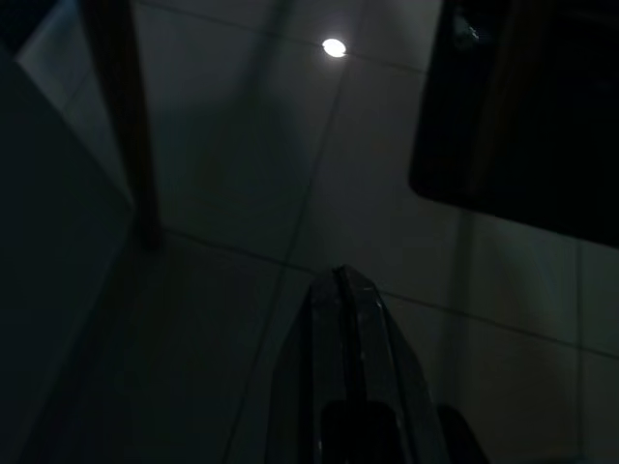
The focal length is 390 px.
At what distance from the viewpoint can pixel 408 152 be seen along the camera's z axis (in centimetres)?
91.9

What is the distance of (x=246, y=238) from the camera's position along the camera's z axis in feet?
2.69

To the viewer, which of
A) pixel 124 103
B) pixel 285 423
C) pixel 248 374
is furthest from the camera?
pixel 248 374

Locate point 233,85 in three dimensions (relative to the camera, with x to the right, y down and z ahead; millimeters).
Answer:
(-185, -365, 951)

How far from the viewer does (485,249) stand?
0.84m

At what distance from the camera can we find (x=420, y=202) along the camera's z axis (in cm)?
87.3

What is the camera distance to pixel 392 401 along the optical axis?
69 millimetres

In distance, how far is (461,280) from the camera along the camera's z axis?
2.666 ft

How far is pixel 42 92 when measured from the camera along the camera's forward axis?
48.0cm

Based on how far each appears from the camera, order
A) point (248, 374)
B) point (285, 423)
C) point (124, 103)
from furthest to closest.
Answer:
point (248, 374) > point (124, 103) > point (285, 423)

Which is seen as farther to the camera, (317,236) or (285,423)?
(317,236)

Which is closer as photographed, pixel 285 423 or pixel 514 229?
pixel 285 423

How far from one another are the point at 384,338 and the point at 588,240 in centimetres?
100.3

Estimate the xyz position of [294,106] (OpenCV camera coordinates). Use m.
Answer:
(-0.035, -0.310, 0.942)

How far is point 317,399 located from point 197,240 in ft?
2.56

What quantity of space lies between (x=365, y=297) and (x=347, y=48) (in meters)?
1.06

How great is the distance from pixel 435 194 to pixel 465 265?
0.567 ft

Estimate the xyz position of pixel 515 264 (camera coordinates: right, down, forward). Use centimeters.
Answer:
(45.1, 6.6, 83.7)

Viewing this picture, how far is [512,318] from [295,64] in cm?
78.3

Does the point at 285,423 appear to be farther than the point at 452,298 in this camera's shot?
No

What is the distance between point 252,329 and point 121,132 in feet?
1.36

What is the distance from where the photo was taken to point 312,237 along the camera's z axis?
0.83 m

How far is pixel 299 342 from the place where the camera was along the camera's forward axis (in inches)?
3.29
